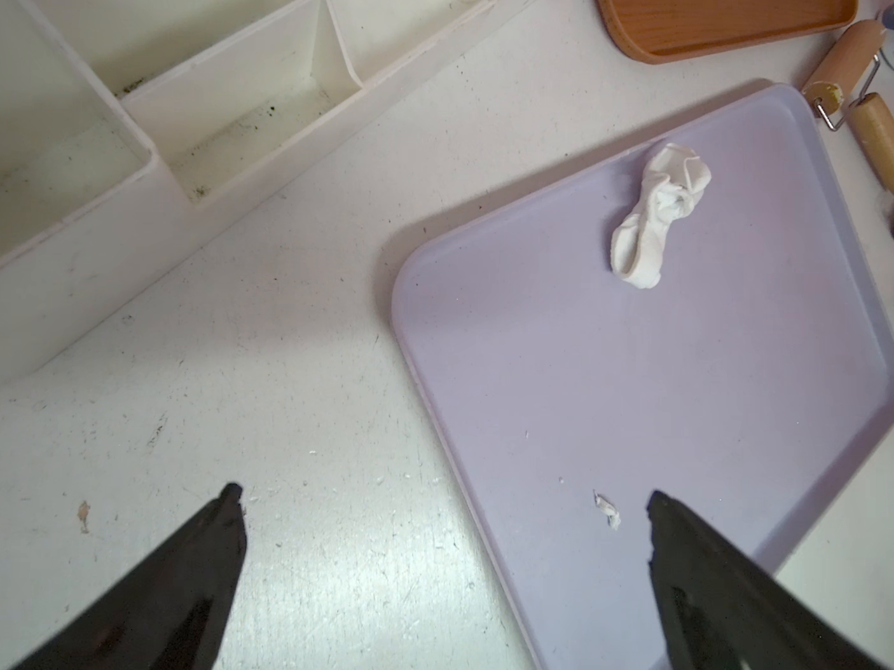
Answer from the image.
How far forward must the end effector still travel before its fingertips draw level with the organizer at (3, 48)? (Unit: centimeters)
7.4 centimeters forward.
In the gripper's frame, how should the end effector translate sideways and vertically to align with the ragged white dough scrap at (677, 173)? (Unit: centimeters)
It's 14.9 centimeters right and 2.5 centimeters up in the gripper's frame.
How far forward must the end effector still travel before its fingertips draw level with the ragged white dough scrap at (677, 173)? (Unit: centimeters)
20.5 centimeters forward.
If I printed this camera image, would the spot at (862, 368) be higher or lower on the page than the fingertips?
The spot at (862, 368) is higher in the camera image.
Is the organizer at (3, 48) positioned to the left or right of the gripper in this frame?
That's left.
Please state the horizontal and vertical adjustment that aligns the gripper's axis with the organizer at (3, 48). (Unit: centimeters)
The sideways and vertical offset from the gripper's axis to the organizer at (3, 48) is 12.4 centimeters left and 8.9 centimeters up.
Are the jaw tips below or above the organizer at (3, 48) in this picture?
The jaw tips appear below the organizer at (3, 48) in the picture.
